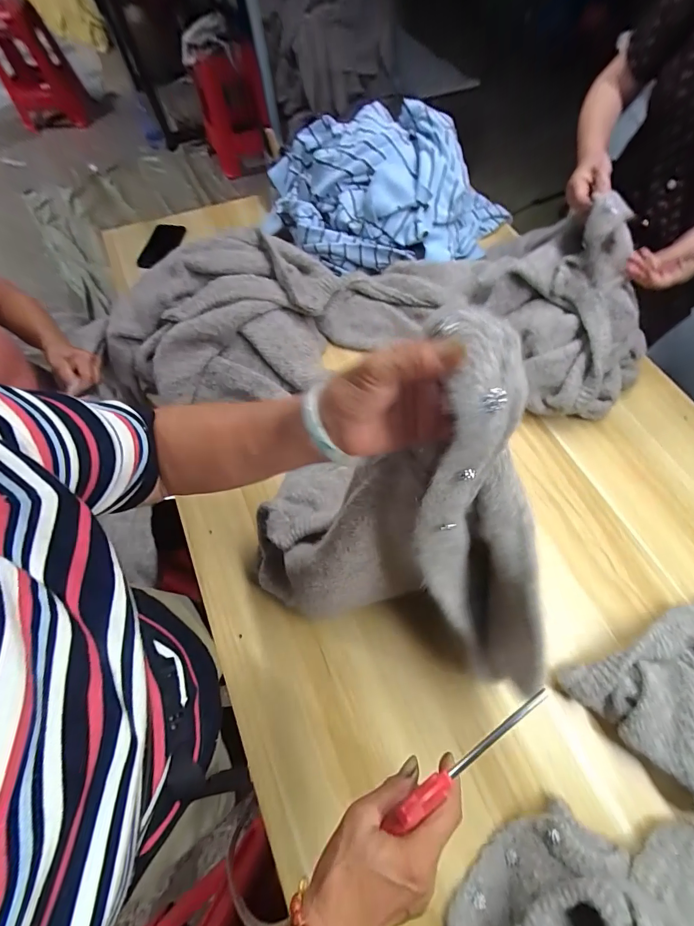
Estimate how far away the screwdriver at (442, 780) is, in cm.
29.1
